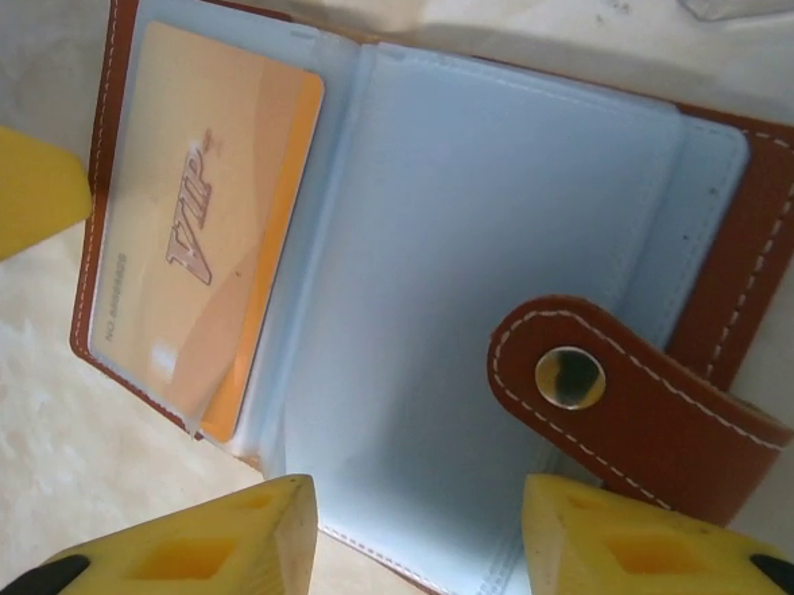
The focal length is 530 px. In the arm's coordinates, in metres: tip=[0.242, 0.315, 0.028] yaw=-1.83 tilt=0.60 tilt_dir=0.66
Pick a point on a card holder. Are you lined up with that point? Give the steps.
Card holder: at (460, 547)
Going straight down, the gripper lands at: (439, 483)
Gap right in the picture ≈ 0.004 m
Gap up in the picture ≈ -0.012 m
Picture right, in the arm's axes = (cos(yaw), sin(yaw)) = (cos(-1.83), sin(-1.83)) = (-0.256, -0.967)
Picture up, in the arm's axes = (-sin(yaw), cos(yaw)) = (0.967, -0.256)
Move = gap right * picture right + gap up * picture up = 0.004 * (-0.256, -0.967) + (-0.012) * (0.967, -0.256) = (-0.013, -0.001) m
New position = tip + move = (0.242, 0.315) + (-0.013, -0.001) = (0.229, 0.314) m
Distance to move = sqrt((-0.013)^2 + (-0.001)^2) = 0.013 m
Lined up (within 0.02 m)? 0.013 < 0.02, so yes
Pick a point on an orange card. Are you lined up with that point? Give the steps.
Orange card: at (217, 126)
Going straight down, the gripper lands at: (439, 483)
Gap right in the picture ≈ -0.052 m
Gap up in the picture ≈ 0.071 m
Picture right, in the arm's axes = (cos(yaw), sin(yaw)) = (cos(-1.83), sin(-1.83)) = (-0.256, -0.967)
Picture up, in the arm's axes = (-sin(yaw), cos(yaw)) = (0.967, -0.256)
Move = gap right * picture right + gap up * picture up = -0.052 * (-0.256, -0.967) + 0.071 * (0.967, -0.256) = (0.082, 0.032) m
New position = tip + move = (0.242, 0.315) + (0.082, 0.032) = (0.324, 0.347) m
Distance to move = sqrt(0.082^2 + 0.032^2) = 0.088 m
Lined up (within 0.02 m)? 0.088 >= 0.02, so no
